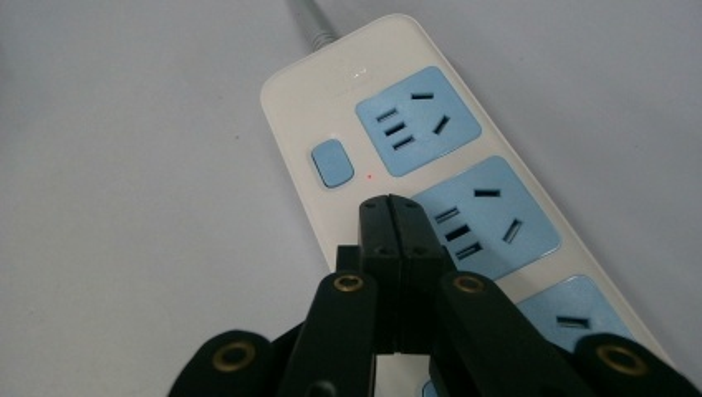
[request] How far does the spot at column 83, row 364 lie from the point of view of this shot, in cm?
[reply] 15.0cm.
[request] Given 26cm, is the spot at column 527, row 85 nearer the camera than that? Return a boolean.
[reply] True
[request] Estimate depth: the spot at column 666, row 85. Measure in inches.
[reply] 5.5in.
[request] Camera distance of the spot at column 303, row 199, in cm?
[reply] 12.4cm.
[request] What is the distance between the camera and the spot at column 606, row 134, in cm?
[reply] 13.8cm.
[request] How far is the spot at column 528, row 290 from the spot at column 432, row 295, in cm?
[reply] 4.0cm.
